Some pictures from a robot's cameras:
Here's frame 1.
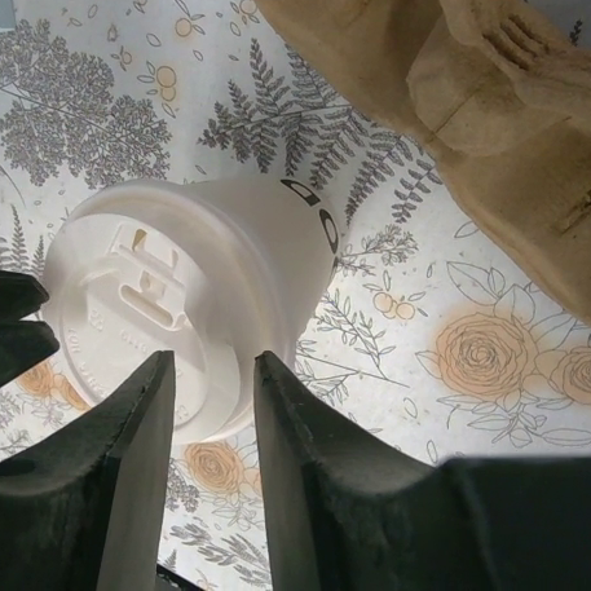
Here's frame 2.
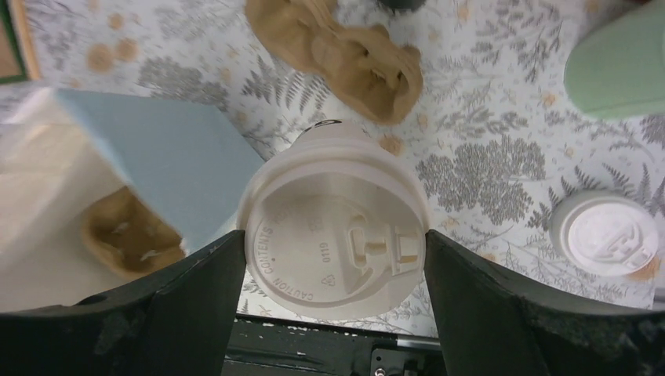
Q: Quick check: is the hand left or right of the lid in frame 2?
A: Left
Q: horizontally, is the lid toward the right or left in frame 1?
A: Left
